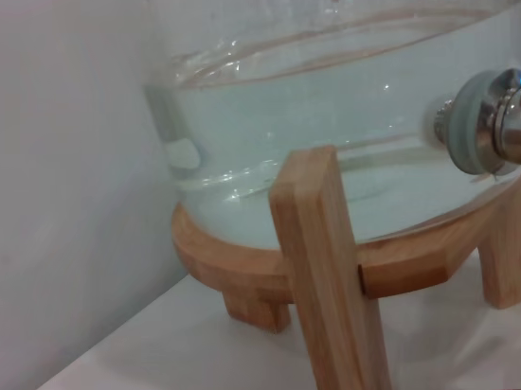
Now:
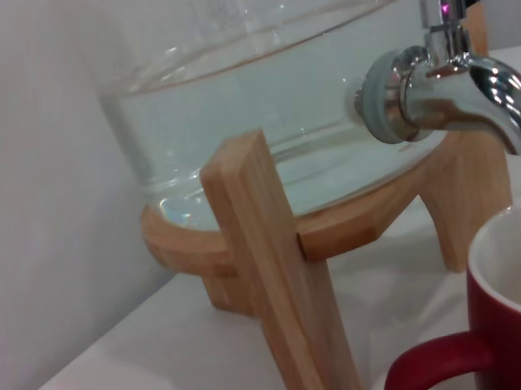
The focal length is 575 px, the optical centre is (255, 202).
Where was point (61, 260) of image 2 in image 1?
[67, 255]
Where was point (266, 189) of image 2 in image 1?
[337, 216]
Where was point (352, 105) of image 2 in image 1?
[431, 125]
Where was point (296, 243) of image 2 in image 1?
[357, 277]
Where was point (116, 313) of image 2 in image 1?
[120, 314]
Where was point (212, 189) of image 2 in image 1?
[281, 213]
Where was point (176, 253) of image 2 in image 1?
[214, 271]
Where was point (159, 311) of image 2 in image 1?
[166, 317]
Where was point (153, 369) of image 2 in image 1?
[160, 382]
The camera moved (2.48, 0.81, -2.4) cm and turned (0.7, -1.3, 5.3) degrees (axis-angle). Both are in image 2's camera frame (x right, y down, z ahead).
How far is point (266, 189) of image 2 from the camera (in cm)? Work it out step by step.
In image 1: (337, 216)
Lens distortion: small
Corrected for the turn = (337, 216) rotated by (-0.7, 1.3, -5.3) degrees = (352, 215)
Parallax in x = 352 − 266 = 86 px
Pixels from centre = 352 − 255 = 97 px
Depth = (focal length × move right − pixels from centre × move ahead) ÷ parallax = (575 × 2.48 − 97 × (-2.4)) ÷ 86 = (1426 − (-232.8)) ÷ 86 = 1658.8 ÷ 86 = 19.3 cm
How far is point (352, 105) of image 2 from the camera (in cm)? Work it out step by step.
In image 1: (431, 125)
Lens distortion: small
Corrected for the turn = (431, 125) rotated by (-0.7, 1.3, -5.3) degrees = (437, 115)
Parallax in x = 437 − 352 = 85 px
Pixels from centre = 437 − 255 = 182 px
Depth = (focal length × move right − pixels from centre × move ahead) ÷ parallax = (575 × 2.48 − 182 × (-2.4)) ÷ 85 = (1426 − (-436.8)) ÷ 85 = 1862.8 ÷ 85 = 21.9 cm
